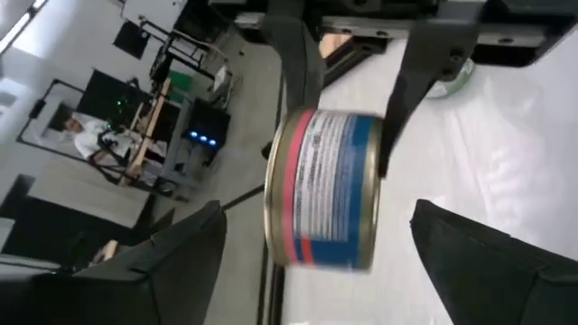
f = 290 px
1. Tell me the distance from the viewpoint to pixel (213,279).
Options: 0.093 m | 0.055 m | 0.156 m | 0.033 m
0.093 m
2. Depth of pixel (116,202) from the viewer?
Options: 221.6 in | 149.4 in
149.4 in
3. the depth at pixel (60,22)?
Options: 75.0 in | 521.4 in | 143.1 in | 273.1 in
143.1 in
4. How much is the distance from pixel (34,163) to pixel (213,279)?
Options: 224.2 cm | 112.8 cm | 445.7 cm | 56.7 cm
445.7 cm
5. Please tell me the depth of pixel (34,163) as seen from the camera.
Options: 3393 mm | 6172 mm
3393 mm
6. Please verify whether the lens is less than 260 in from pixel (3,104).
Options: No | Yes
Yes
